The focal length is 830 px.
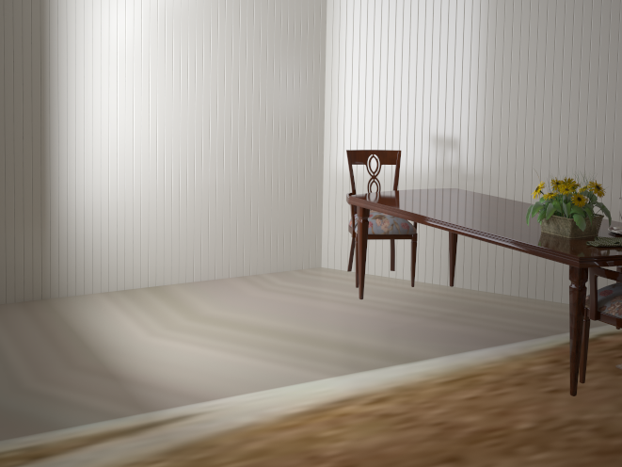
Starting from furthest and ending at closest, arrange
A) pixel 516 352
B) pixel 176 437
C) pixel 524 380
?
pixel 516 352 → pixel 524 380 → pixel 176 437

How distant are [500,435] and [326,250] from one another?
2.77 metres

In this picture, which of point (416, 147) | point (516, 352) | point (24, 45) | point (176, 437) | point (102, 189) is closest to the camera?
point (176, 437)

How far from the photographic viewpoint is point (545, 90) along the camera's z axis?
516cm

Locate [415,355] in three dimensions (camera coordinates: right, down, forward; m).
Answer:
(0.53, 0.61, 4.34)

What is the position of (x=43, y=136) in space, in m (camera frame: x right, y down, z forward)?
(-1.61, -0.58, 4.93)

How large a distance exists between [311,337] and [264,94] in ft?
6.11

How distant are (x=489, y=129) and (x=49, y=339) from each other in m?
2.96

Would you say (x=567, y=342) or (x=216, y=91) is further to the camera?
(x=216, y=91)

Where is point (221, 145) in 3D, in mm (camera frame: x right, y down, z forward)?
(-599, -587, 5531)

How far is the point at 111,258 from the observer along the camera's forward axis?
5.29 meters

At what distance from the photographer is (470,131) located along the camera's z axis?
5424 mm

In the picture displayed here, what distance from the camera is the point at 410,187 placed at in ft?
18.6

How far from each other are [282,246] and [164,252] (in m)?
0.88

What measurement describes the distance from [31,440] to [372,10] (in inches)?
141

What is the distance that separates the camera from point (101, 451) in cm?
321

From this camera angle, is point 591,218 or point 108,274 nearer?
point 591,218

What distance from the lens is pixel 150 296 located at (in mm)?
5257

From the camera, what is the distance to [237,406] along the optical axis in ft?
12.0

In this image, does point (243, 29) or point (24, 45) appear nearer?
point (24, 45)

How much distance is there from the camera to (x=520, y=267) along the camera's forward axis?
214 inches

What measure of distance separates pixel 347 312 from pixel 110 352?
1462 millimetres

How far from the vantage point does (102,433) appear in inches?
132
